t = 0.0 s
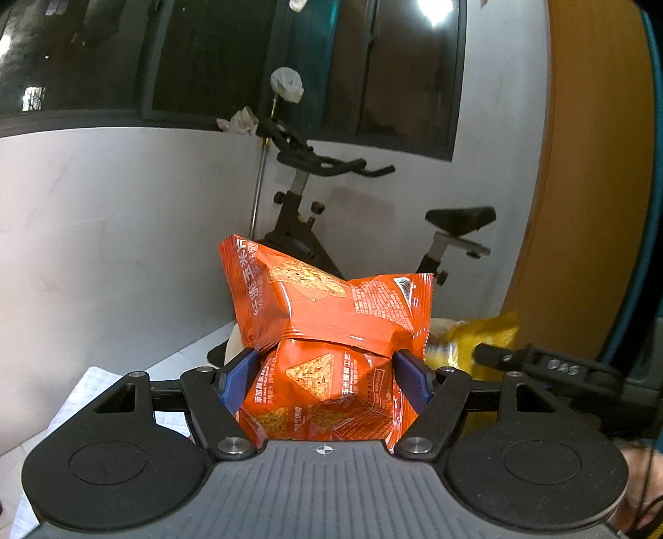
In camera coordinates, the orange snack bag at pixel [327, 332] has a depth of 0.12 m.
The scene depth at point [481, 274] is 1.18 m.
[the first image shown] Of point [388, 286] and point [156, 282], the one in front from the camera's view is point [388, 286].
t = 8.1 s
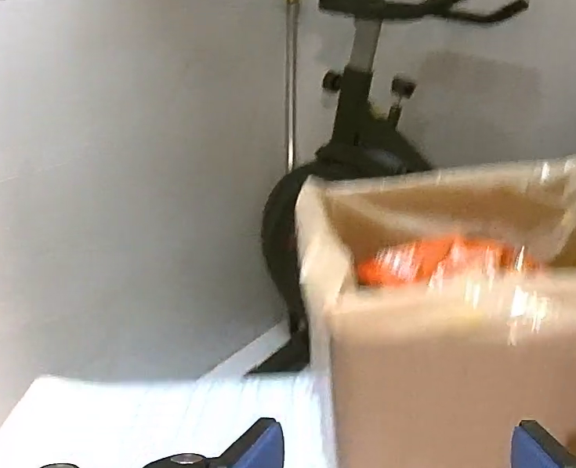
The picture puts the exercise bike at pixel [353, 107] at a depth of 1.32 m.
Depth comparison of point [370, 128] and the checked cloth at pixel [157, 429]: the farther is point [370, 128].
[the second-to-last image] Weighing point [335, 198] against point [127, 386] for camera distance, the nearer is point [127, 386].
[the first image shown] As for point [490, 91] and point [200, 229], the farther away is point [200, 229].
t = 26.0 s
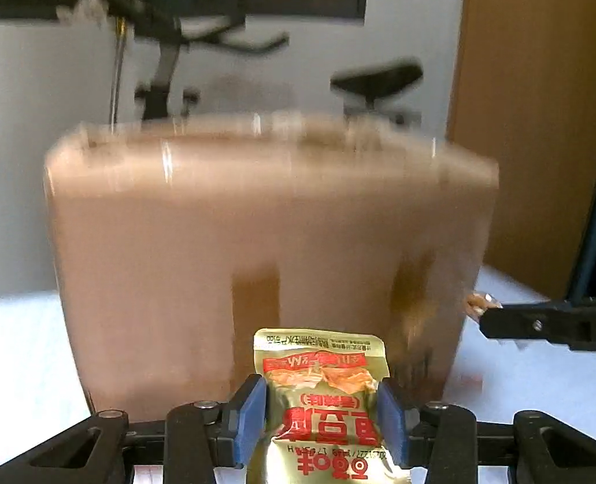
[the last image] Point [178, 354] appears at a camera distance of 0.25 m.
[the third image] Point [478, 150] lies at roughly 0.74 m from the camera.
